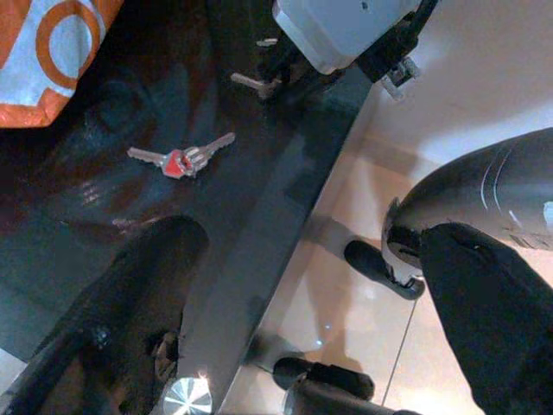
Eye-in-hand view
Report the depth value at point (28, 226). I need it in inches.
9.6 inches

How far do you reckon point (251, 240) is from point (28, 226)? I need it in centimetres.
15.6 centimetres

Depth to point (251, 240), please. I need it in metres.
0.232 metres

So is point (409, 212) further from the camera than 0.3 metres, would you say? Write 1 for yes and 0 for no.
1

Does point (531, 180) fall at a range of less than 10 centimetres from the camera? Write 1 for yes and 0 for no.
0

